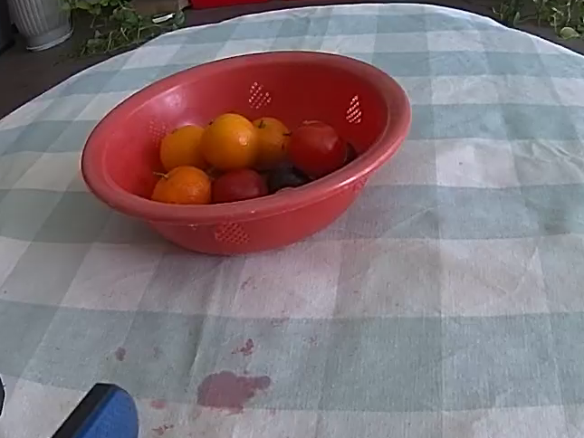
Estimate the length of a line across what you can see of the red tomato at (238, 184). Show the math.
Real span ≈ 3.4 cm
Edges: (211, 188), (266, 182)
Span in the image = √((266 - 211)² + (188 - 182)²) = 55 px
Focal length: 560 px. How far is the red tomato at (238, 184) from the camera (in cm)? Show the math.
Depth = focal length × real span / span in the image = 560 × 3.4 / 55 = 34.6 cm
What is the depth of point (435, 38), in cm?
53.7
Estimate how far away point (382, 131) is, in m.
0.298
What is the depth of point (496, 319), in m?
0.265
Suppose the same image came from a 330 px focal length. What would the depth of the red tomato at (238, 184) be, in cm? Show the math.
Depth = focal length × real span / span in the image = 330 × 3.4 / 55 = 20.4 cm
